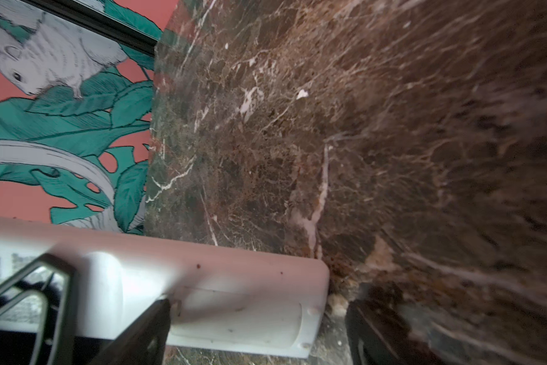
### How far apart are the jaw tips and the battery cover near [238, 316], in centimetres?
1.0 centimetres.

